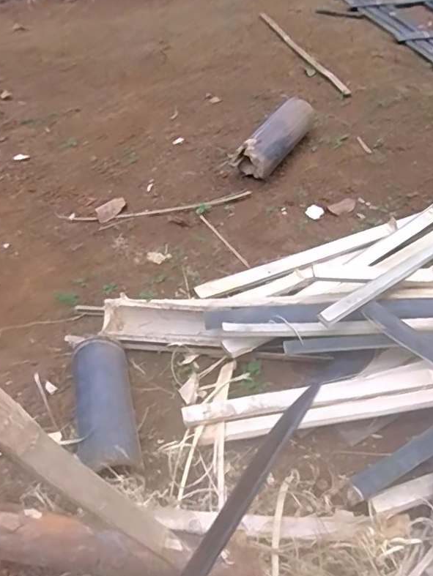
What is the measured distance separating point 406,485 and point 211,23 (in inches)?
77.93

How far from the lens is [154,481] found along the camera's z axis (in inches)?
28.74

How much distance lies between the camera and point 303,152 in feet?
4.416

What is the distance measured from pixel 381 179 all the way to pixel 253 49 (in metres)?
0.916

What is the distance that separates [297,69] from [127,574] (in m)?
1.608

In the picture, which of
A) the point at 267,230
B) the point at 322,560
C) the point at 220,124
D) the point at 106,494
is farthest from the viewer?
the point at 220,124

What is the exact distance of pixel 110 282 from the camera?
3.327ft

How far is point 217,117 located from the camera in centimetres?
147.6

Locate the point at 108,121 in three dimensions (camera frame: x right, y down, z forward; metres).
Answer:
(-0.336, -0.515, 1.472)

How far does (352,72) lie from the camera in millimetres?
1688

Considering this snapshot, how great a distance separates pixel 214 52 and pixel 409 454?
1.638 meters

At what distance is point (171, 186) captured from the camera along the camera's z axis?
1.266 metres

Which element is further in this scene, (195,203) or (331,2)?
(331,2)

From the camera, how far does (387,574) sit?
24.24 inches

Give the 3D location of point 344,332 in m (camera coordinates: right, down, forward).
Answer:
(0.223, 0.078, 0.826)

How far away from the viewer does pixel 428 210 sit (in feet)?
3.675

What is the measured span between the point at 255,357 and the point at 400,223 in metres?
0.499

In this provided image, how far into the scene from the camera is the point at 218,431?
0.755 m

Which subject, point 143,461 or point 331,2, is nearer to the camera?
point 143,461

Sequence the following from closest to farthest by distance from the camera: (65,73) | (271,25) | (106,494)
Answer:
(106,494)
(65,73)
(271,25)

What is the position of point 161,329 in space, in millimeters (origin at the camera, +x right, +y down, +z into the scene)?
(-106, 80, 918)

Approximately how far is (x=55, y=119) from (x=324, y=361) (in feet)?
3.749

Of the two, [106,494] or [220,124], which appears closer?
[106,494]
